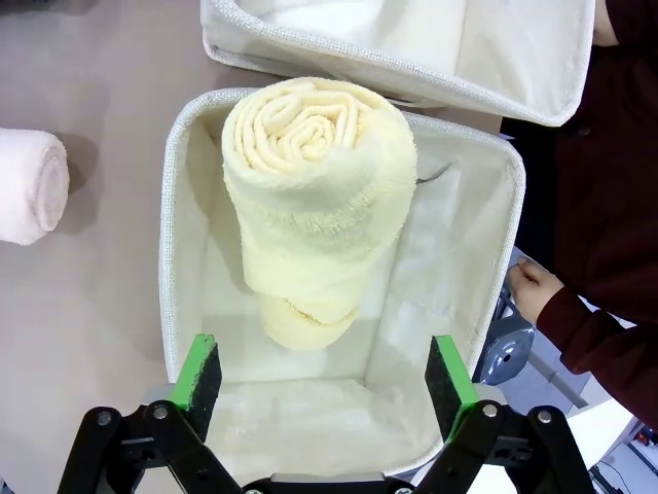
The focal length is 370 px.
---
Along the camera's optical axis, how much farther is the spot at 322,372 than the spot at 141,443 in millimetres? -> Just about 295 mm.
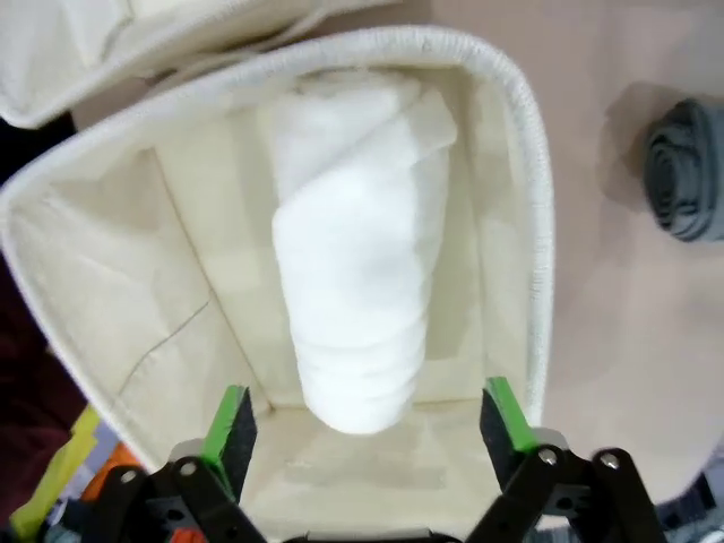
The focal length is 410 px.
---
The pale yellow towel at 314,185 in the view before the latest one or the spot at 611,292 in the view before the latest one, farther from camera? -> The spot at 611,292 in the view before the latest one is the more distant one.
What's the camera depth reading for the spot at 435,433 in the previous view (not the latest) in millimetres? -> Roughly 309 mm from the viewpoint.
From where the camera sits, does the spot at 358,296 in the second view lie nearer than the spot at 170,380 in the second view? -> Yes
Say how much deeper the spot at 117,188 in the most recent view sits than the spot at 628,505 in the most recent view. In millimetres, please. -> About 135 mm further away.
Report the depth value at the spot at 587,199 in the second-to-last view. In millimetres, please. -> Its depth is about 384 mm.
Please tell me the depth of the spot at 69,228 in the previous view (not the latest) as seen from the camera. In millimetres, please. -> It's 249 mm away.
